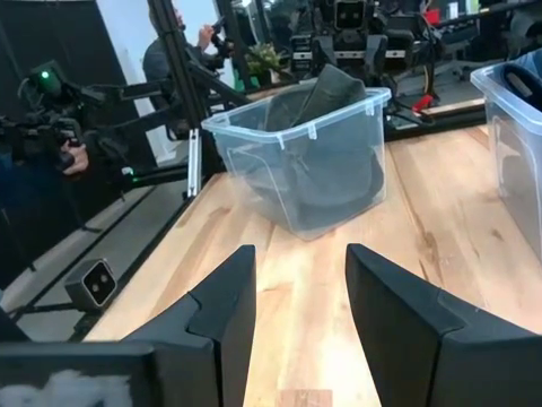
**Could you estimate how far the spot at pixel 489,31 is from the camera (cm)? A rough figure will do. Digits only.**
385

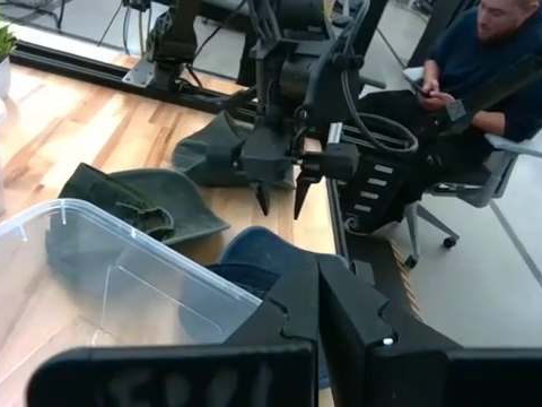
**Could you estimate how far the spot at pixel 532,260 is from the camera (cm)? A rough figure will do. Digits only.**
209

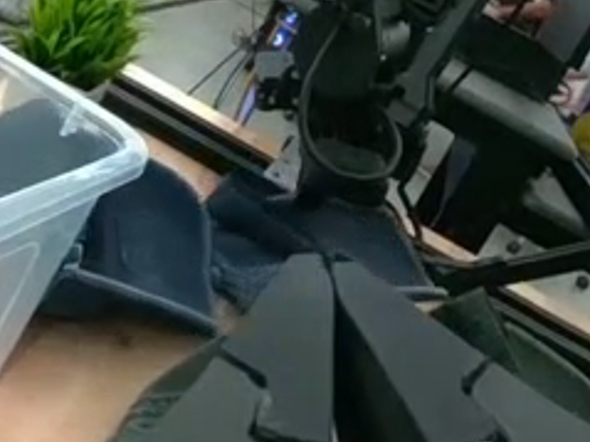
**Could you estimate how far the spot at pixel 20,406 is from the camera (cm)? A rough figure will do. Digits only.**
38

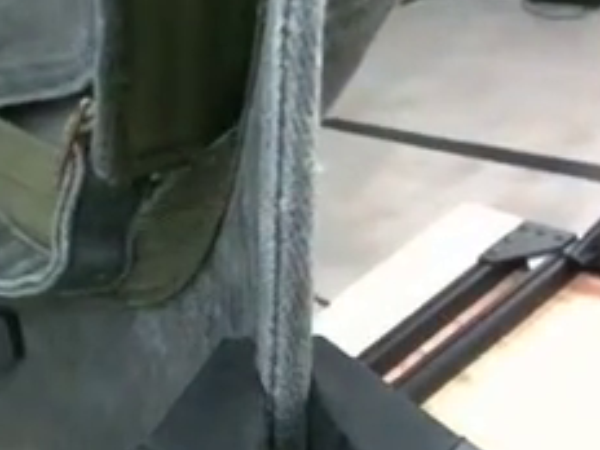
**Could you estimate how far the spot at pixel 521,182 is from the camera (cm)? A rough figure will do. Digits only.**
255

